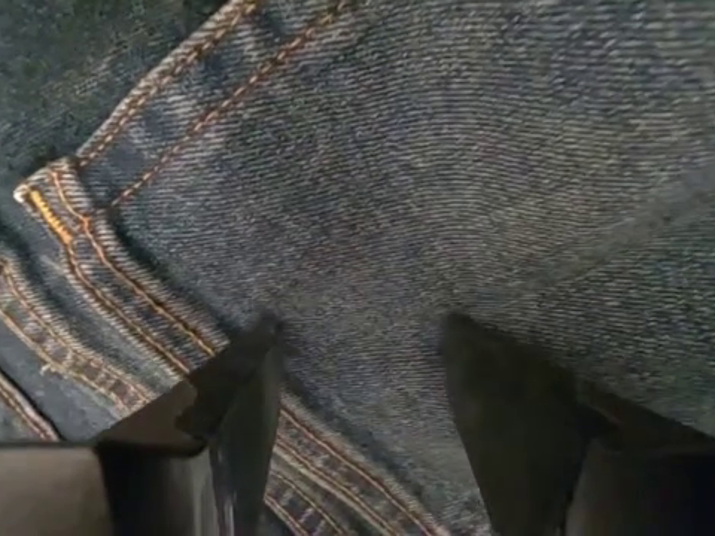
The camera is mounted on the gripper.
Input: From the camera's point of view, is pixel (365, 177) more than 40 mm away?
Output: Yes
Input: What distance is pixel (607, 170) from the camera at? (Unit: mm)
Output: 86 mm
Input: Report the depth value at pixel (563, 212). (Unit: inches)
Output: 3.5 in
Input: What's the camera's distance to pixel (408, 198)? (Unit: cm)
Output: 9.5 cm
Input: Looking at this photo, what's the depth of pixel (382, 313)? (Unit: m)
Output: 0.108 m
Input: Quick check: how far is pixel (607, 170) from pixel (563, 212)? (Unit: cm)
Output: 0.9 cm
